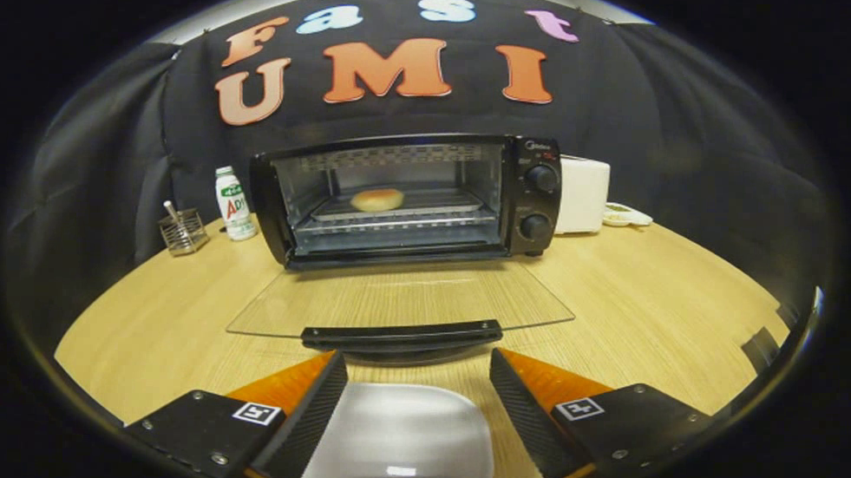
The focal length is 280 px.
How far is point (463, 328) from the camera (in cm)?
20.0
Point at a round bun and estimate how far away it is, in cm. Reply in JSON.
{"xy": [376, 200], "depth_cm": 38.2}
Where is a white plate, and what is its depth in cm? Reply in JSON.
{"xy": [403, 458], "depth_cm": 13.8}
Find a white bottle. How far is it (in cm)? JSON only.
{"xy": [230, 192], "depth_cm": 47.8}
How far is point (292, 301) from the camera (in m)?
0.320
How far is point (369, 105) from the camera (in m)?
0.683
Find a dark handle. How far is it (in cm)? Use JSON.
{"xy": [399, 339], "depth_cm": 19.7}
